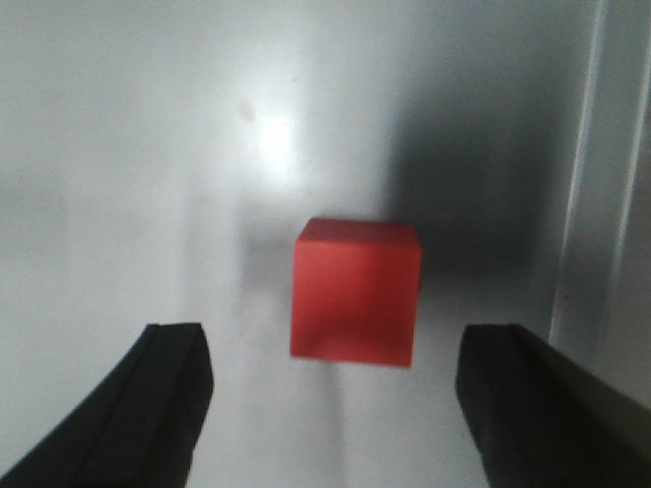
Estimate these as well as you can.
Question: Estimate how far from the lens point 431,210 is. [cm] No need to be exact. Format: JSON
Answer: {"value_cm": 17}

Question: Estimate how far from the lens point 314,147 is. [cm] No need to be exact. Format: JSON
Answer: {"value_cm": 17}

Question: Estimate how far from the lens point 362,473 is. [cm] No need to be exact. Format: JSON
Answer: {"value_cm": 19}

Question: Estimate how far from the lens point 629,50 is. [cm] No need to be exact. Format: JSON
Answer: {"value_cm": 16}

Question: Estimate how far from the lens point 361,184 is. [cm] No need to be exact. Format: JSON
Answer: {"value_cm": 17}

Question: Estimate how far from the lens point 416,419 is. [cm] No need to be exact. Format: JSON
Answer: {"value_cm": 19}

